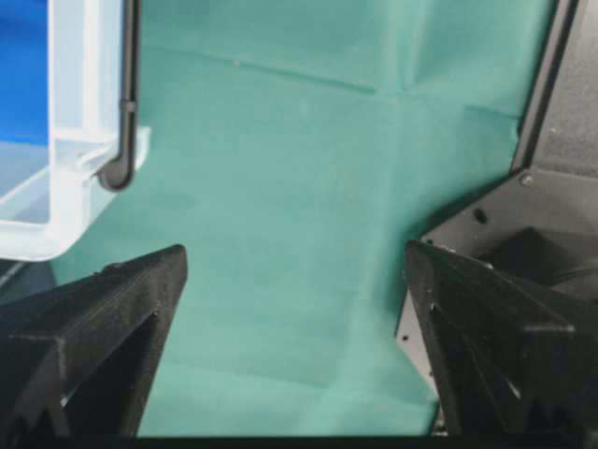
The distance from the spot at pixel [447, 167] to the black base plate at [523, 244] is 7.6 cm.
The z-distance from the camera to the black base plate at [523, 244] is 42.5 cm.
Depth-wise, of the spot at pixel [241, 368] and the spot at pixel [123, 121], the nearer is the spot at pixel [123, 121].
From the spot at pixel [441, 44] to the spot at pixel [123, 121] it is 21.5 cm.
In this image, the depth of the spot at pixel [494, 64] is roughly 40.1 cm.
